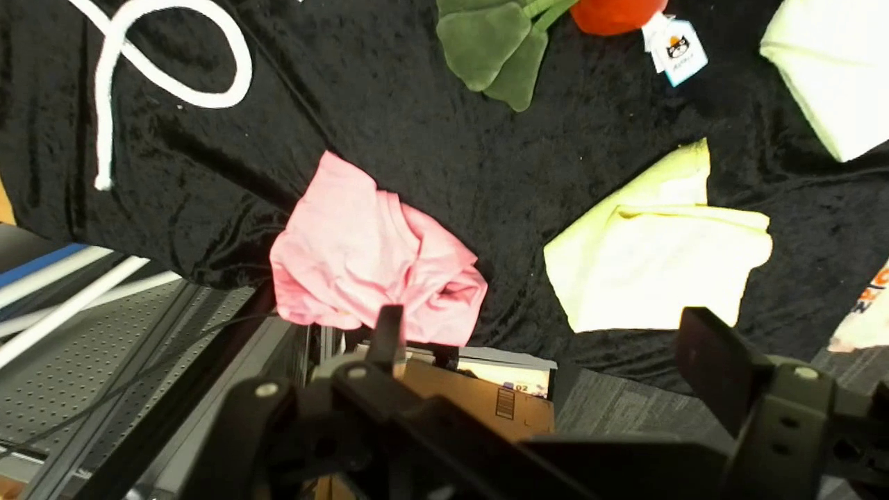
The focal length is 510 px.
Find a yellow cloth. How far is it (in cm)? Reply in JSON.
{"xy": [660, 271], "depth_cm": 50.5}
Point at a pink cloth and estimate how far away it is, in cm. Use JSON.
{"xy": [364, 243], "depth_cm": 54.0}
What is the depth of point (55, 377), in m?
1.082
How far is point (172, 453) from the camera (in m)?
1.035
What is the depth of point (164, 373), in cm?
118.9
